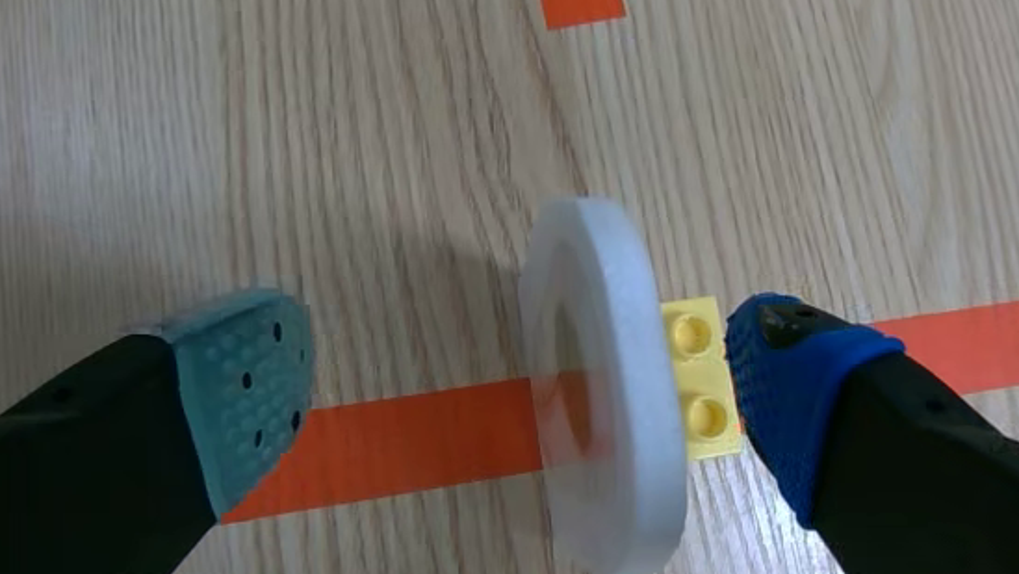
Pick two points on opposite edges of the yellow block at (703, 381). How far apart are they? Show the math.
Physical size ≈ 3.1 cm
Edge pixels: (689, 300), (717, 456)
Apparent size = √((717 - 689)² + (456 - 300)²) = 158 px
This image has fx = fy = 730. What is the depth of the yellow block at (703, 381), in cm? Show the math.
Distance from the camera = focal length × physical size / apparent size = 730 × 3.1 / 158 = 14.3 cm
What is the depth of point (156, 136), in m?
0.158
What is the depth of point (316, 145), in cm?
16.2
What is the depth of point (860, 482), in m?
0.094
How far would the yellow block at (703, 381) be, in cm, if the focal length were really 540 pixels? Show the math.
Distance from the camera = focal length × physical size / apparent size = 540 × 3.1 / 158 = 10.6 cm
